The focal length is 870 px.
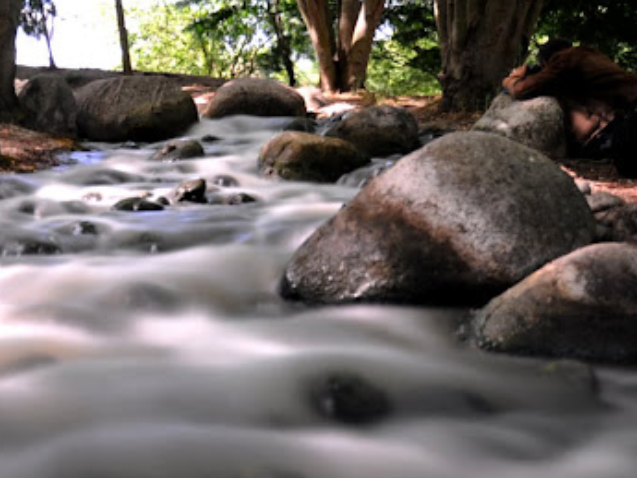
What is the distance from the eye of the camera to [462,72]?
35.0ft

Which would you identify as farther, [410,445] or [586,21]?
[586,21]

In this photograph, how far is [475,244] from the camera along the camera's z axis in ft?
15.4

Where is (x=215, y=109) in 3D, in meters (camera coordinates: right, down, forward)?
(-1.57, -1.96, 13.02)

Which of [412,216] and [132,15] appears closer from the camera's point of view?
[412,216]

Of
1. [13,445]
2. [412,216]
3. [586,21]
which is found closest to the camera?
[13,445]

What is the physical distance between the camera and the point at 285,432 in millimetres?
3314

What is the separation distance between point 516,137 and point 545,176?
312 centimetres

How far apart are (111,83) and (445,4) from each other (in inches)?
188

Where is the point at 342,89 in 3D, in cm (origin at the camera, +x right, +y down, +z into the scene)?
(41, -267, 1548)

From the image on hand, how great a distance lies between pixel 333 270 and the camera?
4907 mm

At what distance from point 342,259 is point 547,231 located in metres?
1.09

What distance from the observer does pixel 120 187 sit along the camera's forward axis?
800 cm

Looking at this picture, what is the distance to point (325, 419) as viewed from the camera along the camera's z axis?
11.3 feet

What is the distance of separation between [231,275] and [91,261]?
2.92ft

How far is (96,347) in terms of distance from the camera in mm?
4066

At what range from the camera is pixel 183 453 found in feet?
10.1

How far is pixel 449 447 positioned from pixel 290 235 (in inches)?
117

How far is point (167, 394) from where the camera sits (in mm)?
3597

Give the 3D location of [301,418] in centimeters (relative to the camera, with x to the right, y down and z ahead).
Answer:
(-7, 70, 345)

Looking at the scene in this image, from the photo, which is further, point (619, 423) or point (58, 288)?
point (58, 288)

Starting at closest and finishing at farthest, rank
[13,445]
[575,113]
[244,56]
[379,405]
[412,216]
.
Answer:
[13,445], [379,405], [412,216], [575,113], [244,56]

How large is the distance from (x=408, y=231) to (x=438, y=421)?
151 centimetres
